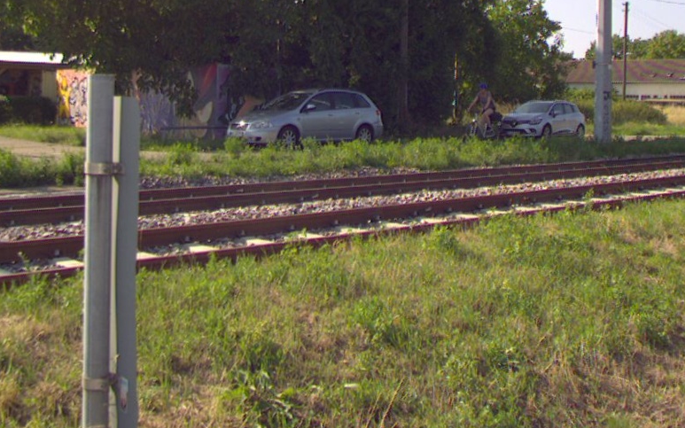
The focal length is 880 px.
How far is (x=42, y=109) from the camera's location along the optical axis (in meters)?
38.9

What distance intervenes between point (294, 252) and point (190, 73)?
886 inches

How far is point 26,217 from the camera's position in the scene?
8.56m

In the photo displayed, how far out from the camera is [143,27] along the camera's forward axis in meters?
26.6

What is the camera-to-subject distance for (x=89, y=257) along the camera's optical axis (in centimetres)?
707

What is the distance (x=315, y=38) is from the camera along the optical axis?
26133mm

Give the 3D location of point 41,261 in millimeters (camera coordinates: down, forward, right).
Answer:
(364, 6844, -2380)

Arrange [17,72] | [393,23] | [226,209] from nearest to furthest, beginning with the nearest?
[226,209]
[393,23]
[17,72]

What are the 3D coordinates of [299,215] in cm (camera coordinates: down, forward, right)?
(1, 892, -44)

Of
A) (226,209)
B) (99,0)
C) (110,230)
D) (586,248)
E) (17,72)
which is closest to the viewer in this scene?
(586,248)

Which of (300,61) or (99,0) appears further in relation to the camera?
(300,61)

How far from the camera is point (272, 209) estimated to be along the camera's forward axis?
9636 millimetres

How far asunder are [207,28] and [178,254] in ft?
68.1

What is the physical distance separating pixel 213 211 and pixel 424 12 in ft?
70.8

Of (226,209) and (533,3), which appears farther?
(533,3)

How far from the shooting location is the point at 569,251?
6.00 metres

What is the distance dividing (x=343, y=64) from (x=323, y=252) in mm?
23911

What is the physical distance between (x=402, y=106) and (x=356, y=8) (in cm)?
367

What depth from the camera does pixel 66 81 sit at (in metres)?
37.3

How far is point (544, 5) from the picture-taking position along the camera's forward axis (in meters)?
57.0

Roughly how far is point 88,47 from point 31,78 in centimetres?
1685

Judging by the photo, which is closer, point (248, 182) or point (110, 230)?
point (110, 230)

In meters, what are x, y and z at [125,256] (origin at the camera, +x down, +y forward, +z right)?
(0.34, 7.24, -1.81)
